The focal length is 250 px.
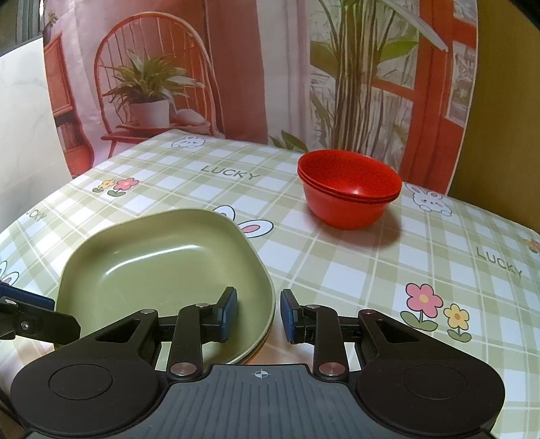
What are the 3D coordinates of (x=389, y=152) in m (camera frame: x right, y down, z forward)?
(0.248, -0.156, 0.409)

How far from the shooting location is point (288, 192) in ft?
1.083

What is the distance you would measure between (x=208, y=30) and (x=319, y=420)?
0.575 meters

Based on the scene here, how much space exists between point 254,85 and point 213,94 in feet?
0.353

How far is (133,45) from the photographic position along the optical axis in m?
0.435

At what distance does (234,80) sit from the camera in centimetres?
45.4

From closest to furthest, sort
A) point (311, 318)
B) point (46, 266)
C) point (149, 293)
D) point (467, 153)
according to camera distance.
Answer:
1. point (311, 318)
2. point (149, 293)
3. point (46, 266)
4. point (467, 153)

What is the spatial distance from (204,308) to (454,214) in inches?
15.24

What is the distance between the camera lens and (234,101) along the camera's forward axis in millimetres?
492

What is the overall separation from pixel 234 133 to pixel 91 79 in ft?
1.664

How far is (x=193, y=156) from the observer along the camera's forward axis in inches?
16.95

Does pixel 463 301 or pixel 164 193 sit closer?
pixel 463 301

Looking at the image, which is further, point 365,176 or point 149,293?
point 365,176

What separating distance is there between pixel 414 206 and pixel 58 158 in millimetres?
1190

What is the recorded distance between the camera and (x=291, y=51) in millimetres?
368

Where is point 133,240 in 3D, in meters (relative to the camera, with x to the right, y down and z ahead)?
(-0.108, 0.004, 0.200)

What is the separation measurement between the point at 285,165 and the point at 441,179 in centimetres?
30.3

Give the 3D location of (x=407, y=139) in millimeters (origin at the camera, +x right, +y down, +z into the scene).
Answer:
(271, -173, 372)

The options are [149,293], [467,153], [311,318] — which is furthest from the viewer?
[467,153]

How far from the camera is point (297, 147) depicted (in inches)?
20.08

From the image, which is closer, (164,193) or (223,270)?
(223,270)

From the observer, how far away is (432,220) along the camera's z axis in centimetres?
28.6

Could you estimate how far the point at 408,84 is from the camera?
12.29 inches
